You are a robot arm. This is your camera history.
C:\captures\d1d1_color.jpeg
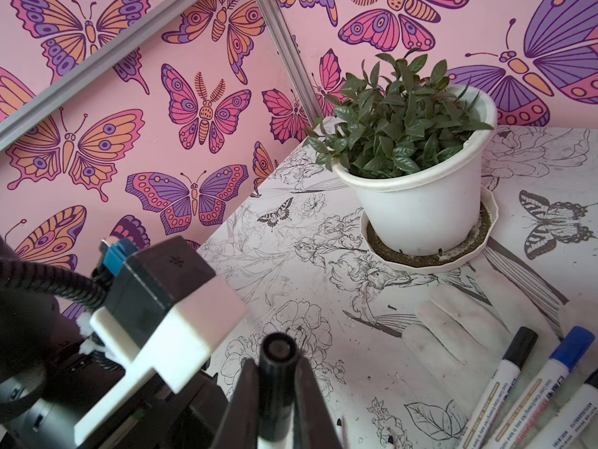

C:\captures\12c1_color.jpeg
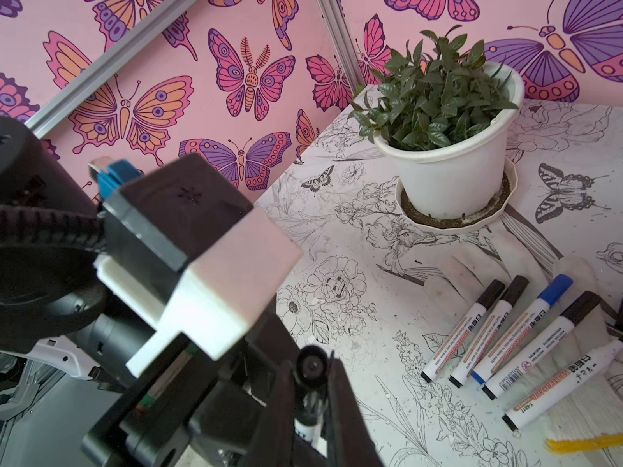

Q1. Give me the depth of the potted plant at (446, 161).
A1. About 30.0 cm.

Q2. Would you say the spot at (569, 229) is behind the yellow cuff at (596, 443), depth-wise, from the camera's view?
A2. Yes.

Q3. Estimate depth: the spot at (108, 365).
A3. About 13.1 cm.

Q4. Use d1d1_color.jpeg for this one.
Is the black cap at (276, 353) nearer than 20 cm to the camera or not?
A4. Yes.

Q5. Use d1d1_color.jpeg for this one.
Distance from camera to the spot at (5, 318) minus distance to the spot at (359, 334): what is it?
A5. About -23.6 cm.

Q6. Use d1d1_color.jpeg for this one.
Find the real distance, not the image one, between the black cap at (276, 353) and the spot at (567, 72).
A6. About 49.9 cm.

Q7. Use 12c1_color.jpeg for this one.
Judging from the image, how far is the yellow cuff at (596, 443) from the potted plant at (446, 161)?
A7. About 26.2 cm.

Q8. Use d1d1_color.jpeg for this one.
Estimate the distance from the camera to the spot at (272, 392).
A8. About 8.4 cm.

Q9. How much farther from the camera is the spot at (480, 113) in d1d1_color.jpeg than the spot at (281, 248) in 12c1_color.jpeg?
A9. 21.0 cm.

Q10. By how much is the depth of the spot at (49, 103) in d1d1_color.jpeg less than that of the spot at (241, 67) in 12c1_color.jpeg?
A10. 17.9 cm.

